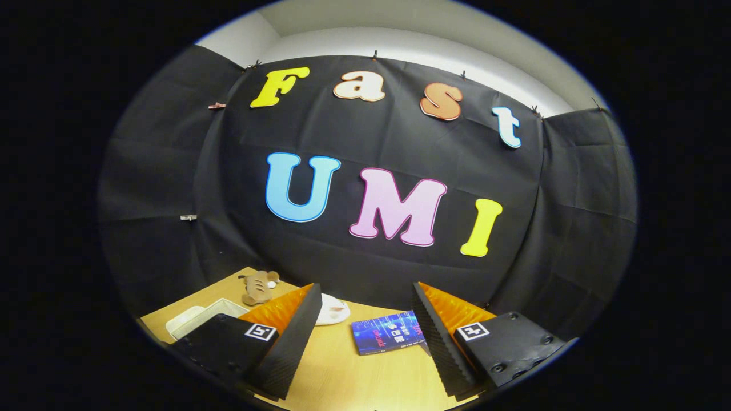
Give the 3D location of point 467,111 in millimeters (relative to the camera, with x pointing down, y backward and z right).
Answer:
(-557, -685, 462)

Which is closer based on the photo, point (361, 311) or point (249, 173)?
point (361, 311)

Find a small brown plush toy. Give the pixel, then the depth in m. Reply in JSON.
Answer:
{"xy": [260, 287], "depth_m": 0.585}

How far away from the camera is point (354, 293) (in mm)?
802

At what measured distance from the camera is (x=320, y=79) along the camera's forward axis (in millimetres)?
683

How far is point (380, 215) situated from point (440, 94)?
2.384 ft

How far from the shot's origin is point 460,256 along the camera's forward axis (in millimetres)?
781

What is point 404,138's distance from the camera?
0.715 meters

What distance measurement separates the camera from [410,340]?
0.432 m

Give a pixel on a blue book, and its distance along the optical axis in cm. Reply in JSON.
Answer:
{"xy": [387, 333], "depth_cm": 47.8}

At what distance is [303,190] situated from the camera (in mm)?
760

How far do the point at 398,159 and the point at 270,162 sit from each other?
579 millimetres

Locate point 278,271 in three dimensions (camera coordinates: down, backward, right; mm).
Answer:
(339, -824, -465)

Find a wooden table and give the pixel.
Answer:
[354, 377]

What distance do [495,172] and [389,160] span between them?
20.20 inches

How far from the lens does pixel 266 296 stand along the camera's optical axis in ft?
1.855

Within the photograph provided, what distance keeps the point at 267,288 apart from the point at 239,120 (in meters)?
1.007

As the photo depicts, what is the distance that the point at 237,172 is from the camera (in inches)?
30.48

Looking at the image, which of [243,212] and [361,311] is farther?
[243,212]
